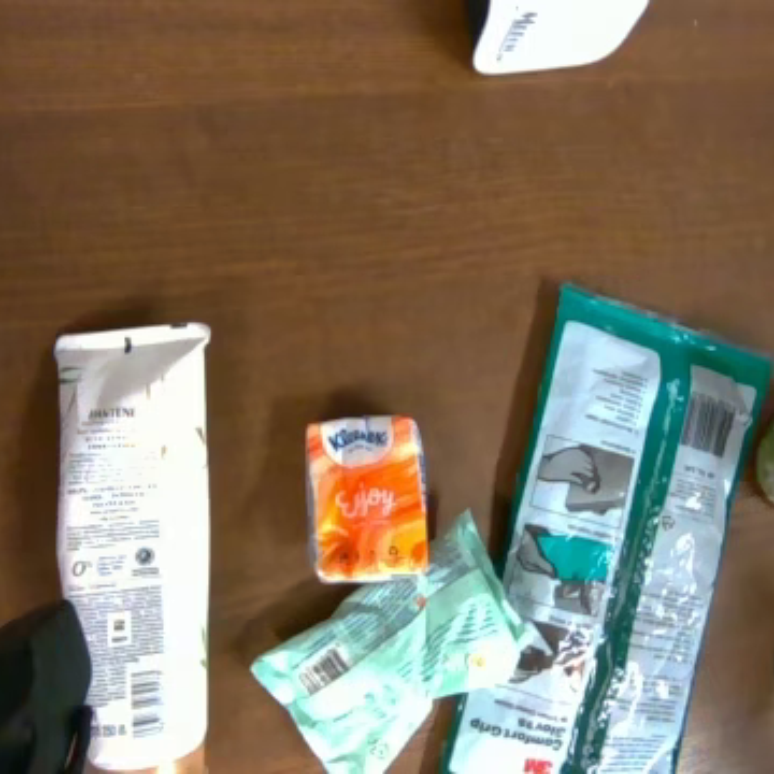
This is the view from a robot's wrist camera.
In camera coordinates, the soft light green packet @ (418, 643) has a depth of 13.0 inches.
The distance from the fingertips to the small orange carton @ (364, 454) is 9.5 inches.
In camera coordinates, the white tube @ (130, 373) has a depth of 12.2 inches.
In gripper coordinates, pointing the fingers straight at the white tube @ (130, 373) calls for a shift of 5.4 inches to the left and 2.3 inches down.
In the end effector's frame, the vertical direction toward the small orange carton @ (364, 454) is down.
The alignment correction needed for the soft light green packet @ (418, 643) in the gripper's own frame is 0.3 inches to the left and 7.1 inches down.
